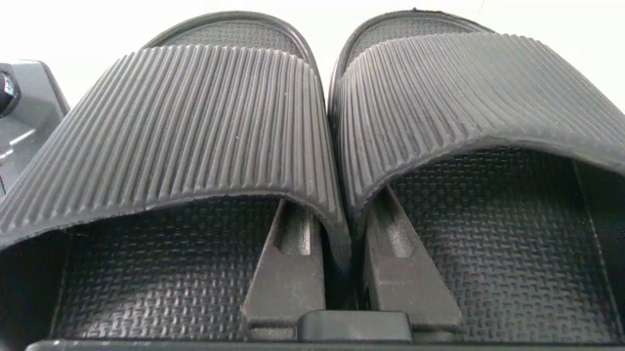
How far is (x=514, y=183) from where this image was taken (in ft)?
0.42

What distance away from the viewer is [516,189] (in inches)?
4.97

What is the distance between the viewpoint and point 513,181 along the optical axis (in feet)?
0.42

